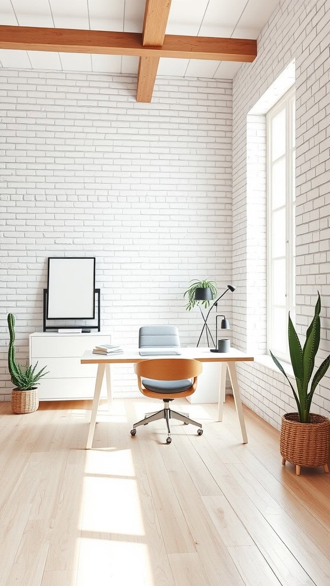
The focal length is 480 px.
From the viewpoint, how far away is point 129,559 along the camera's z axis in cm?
212

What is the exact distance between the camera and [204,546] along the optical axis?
2211 millimetres

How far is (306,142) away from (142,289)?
101 inches

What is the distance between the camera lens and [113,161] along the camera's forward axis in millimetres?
5465

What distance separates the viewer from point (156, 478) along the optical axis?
306 cm

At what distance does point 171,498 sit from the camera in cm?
276

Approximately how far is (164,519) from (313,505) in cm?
83

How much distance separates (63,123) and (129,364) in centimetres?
284

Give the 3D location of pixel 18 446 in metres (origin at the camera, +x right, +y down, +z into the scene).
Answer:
(-1.14, 1.20, 3.74)

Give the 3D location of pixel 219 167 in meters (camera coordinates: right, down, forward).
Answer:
(0.63, -1.47, 5.61)

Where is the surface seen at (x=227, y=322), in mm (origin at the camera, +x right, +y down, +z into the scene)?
(521, 245, 3982)

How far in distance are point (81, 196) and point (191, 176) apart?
1.29 metres

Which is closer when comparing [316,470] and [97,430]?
[316,470]

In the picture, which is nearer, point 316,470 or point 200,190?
point 316,470

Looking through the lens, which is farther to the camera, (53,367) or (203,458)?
(53,367)

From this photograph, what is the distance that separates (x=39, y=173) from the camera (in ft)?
17.6

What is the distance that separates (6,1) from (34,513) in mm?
3992

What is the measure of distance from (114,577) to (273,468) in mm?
1543

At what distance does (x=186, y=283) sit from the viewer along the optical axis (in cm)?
557

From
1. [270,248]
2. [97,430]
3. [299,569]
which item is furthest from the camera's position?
[270,248]

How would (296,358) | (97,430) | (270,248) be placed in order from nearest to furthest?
(296,358) < (97,430) < (270,248)

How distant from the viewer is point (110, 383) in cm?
472

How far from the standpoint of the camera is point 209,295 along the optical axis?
493cm
